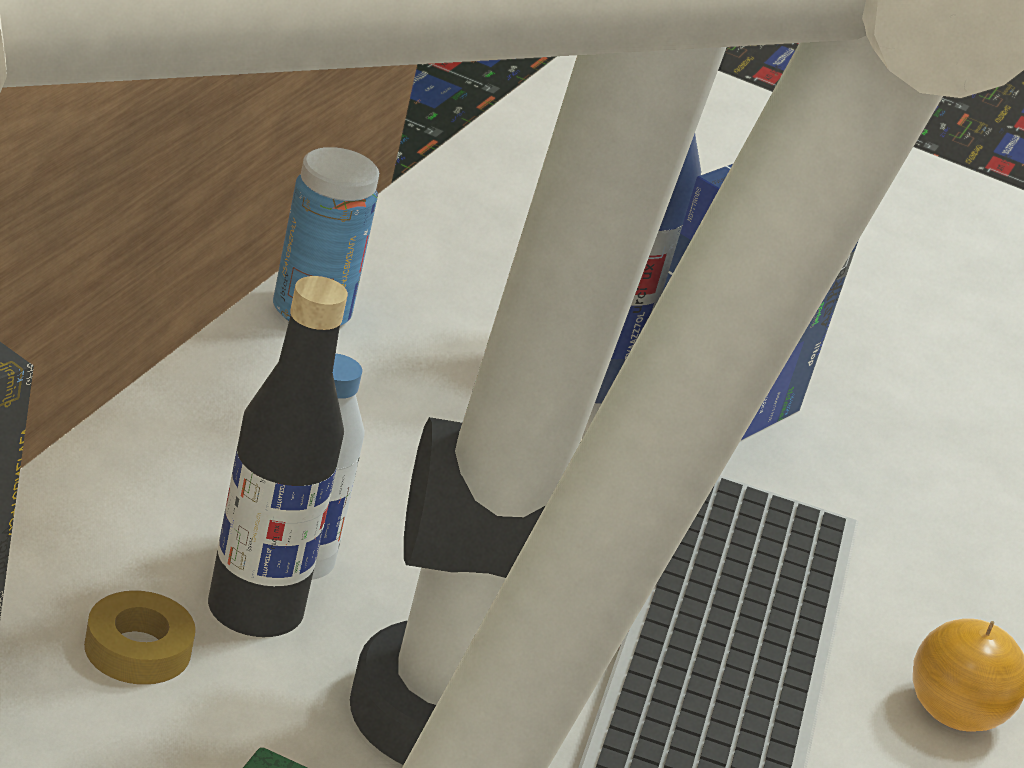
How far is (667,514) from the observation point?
89.8 cm

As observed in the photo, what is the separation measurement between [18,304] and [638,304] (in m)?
0.500

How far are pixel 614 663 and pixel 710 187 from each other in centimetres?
34.8

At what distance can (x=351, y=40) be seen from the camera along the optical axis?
29.61 inches

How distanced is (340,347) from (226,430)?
0.151 metres

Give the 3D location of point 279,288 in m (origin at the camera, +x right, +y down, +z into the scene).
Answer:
(-0.172, -0.070, 1.705)

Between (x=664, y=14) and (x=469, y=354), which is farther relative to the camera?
(x=469, y=354)

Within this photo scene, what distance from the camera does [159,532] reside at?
146.9cm

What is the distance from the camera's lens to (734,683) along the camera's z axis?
1442 mm

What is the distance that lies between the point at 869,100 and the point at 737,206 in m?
0.065

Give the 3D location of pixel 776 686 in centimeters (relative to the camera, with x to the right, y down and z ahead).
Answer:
(16.6, 19.0, 144.8)

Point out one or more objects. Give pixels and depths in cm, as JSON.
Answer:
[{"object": "keyboard", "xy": [730, 640], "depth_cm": 148.3}, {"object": "bottle", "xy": [283, 474], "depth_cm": 133.9}]

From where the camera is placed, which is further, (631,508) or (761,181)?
(631,508)

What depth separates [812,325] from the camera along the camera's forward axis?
5.589 ft

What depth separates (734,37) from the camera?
78.8cm

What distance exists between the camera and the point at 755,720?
141.6 centimetres

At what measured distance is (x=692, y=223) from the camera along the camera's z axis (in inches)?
63.11

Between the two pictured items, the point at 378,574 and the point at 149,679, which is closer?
the point at 149,679
